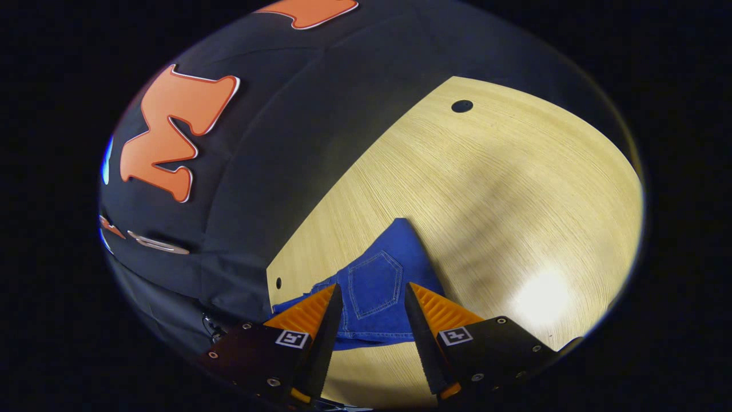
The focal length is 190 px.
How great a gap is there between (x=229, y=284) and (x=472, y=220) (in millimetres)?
970

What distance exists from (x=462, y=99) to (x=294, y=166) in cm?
44.7

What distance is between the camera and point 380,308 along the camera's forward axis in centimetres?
22.8

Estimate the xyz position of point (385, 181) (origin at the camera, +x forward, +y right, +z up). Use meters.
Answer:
(0.397, 0.040, 0.072)

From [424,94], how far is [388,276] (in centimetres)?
49.9

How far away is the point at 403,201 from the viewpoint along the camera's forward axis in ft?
1.126

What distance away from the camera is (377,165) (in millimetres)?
437

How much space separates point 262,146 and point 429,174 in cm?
34.4

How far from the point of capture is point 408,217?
1.052 feet

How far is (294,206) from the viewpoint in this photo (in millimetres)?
513

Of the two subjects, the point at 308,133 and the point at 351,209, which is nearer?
the point at 308,133

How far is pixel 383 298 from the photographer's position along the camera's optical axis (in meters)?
0.232

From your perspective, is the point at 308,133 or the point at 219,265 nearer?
the point at 308,133

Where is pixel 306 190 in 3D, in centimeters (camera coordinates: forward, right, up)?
(48.6, -17.0, 6.4)

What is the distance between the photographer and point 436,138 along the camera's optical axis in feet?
1.111

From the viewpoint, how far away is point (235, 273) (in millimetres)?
617

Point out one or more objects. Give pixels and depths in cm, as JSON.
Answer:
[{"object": "waist", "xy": [374, 336], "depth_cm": 21.5}]

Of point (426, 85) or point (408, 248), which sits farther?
point (426, 85)
